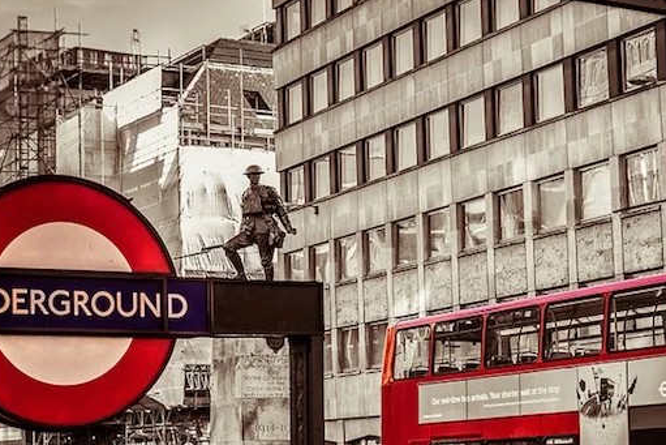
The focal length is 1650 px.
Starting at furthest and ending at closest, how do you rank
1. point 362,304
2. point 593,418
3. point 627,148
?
point 362,304 → point 627,148 → point 593,418

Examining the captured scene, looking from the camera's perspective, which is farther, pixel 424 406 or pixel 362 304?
pixel 362 304

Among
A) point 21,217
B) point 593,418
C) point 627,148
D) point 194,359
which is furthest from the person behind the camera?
point 194,359

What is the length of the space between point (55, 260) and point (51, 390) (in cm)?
45

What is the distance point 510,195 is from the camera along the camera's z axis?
4667 centimetres

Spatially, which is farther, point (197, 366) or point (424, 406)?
point (197, 366)

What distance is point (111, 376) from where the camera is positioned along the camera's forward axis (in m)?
4.89

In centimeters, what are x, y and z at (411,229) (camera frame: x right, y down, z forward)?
(243, 20, 5122)

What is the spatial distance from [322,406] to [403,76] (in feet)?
149

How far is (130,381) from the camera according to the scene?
16.1 feet

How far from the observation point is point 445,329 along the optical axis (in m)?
27.8

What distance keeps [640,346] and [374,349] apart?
29.0m

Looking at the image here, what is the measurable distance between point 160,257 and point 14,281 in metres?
0.46

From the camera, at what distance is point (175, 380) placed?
205 ft

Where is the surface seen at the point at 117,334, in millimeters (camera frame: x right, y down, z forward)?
(-665, 347, 5089)

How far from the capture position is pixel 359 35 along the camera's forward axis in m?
54.2

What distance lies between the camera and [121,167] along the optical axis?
2758 inches

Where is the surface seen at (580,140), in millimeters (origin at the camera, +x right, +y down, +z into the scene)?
(6531, -2165, 43479)

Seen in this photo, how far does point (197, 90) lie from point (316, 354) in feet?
211

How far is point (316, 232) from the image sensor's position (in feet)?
185

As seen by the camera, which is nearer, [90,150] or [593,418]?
[593,418]

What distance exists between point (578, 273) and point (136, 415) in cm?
2403

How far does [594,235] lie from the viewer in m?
42.8
